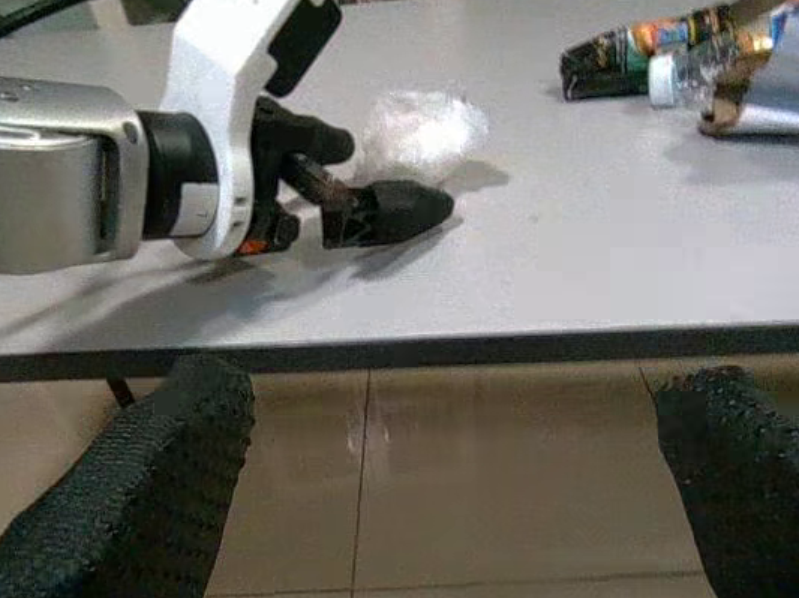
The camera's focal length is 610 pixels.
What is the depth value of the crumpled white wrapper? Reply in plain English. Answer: Measured from the camera, the crumpled white wrapper is 29.4 cm away.
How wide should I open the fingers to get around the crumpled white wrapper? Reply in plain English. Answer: In reality, the crumpled white wrapper is 6.2 cm wide.
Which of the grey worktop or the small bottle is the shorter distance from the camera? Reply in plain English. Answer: Of the two, the grey worktop and the small bottle, the one nearest the camera is the grey worktop.
